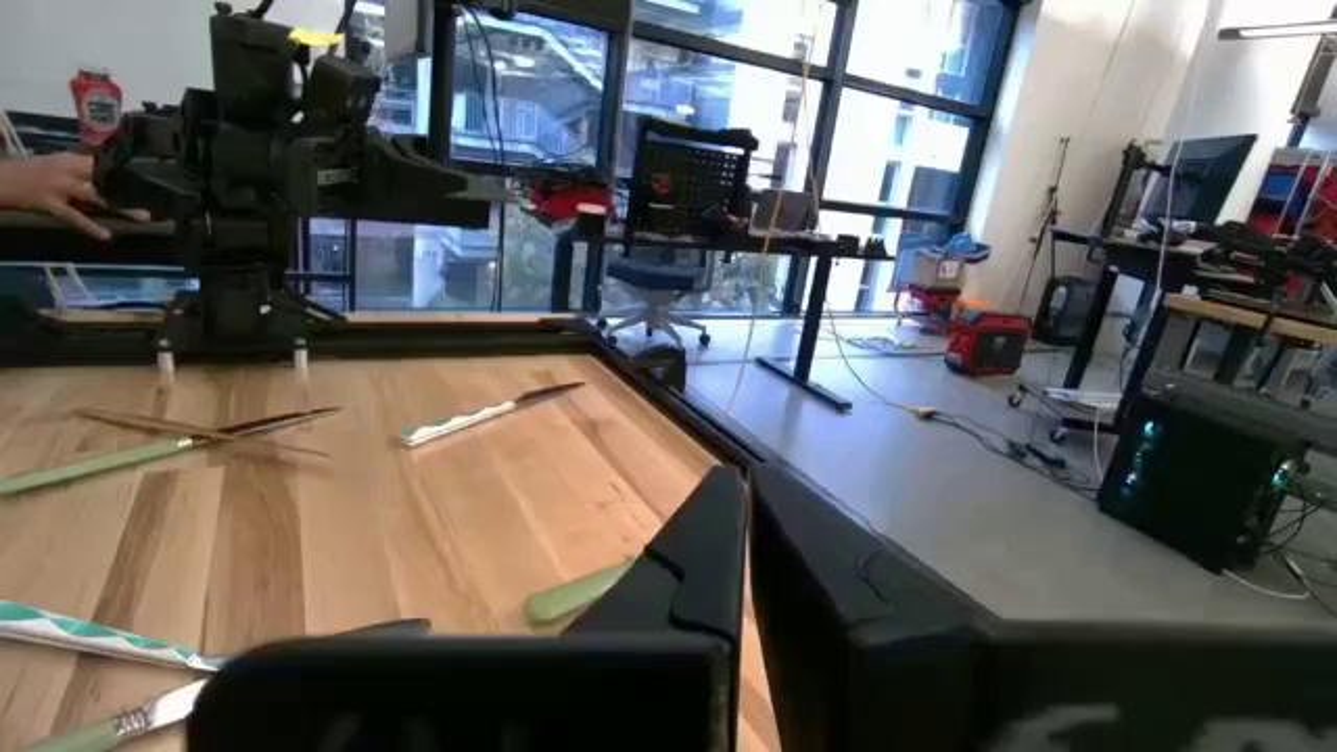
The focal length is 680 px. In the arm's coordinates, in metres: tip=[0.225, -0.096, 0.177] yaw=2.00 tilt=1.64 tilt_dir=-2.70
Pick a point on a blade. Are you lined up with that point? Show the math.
Blade: pixel (170, 707)
Spot straight below the gripper: below the image
Gap right in the image ≈ -0.198 m
Gap up in the image ≈ 0.128 m
Image right, in the arm's axes = (cos(yaw), sin(yaw)) = (cos(2.00), sin(2.00)) = (-0.416, 0.909)
Image up, in the arm's axes = (-sin(yaw), cos(yaw)) = (-0.909, -0.416)
Move = gap right × image right + gap up × image up = -0.198 × (-0.416, 0.909) + 0.128 × (-0.909, -0.416) = (-0.034, -0.233) m
New position = tip + move = (0.225, -0.096) + (-0.034, -0.233) = (0.191, -0.329) m
Length of the move = √((-0.034)² + (-0.233)²) = 0.235 m
Lined up (within 0.02 m)? 0.235 ≥ 0.02, so no
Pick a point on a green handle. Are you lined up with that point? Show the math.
Green handle: pixel (558, 602)
Spot straight below the gripper: below the image
Gap right in the image ≈ -0.052 m
Gap up in the image ≈ 0.221 m
Image right, in the arm's axes = (cos(yaw), sin(yaw)) = (cos(2.00), sin(2.00)) = (-0.416, 0.909)
Image up, in the arm's axes = (-sin(yaw), cos(yaw)) = (-0.909, -0.416)
Move = gap right × image right + gap up × image up = -0.052 × (-0.416, 0.909) + 0.221 × (-0.909, -0.416) = (-0.179, -0.139) m
New position = tip + move = (0.225, -0.096) + (-0.179, -0.139) = (0.046, -0.235) m
Length of the move = √((-0.179)² + (-0.139)²) = 0.227 m
Lined up (within 0.02 m)? 0.227 ≥ 0.02, so no
